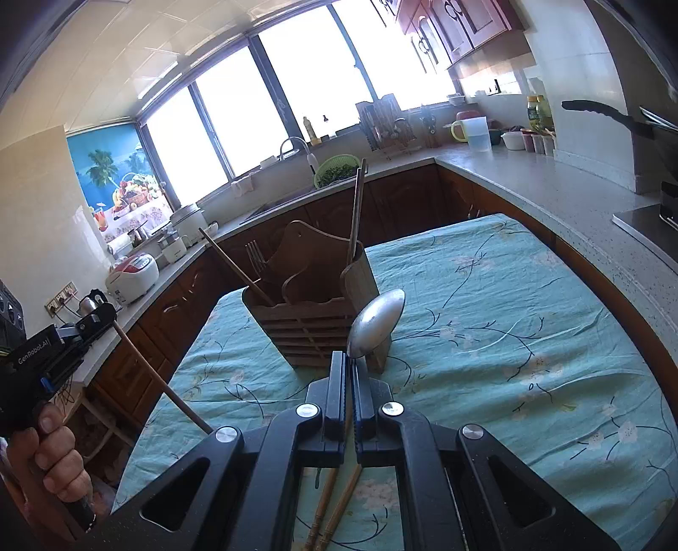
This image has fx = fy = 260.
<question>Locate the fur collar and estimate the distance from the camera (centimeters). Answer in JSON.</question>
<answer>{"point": null, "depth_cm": null}</answer>
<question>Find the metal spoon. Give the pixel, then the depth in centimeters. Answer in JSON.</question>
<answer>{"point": [375, 324], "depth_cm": 11.0}</answer>
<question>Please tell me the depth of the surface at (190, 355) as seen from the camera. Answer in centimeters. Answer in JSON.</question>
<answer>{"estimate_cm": 46.6}</answer>
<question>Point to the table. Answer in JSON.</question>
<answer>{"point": [529, 321]}</answer>
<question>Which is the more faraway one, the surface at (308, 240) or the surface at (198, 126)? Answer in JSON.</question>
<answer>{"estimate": "surface at (198, 126)"}</answer>
